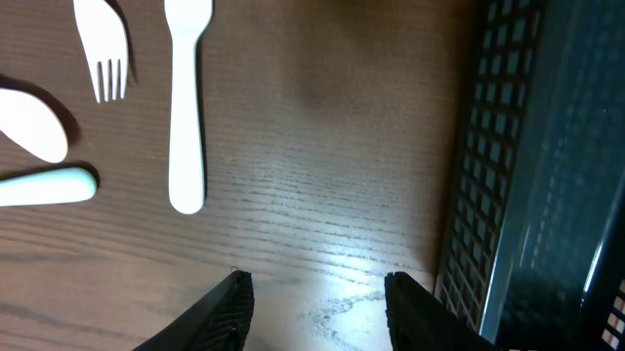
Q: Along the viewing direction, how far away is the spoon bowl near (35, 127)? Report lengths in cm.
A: That's 18.8cm.
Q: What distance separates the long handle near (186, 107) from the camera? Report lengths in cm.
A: Around 18.5cm.
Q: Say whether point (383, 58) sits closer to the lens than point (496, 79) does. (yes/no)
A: no
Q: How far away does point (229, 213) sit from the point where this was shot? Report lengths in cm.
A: About 20.9cm.
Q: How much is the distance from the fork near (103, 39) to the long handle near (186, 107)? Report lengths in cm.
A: Somewhere around 5.8cm.
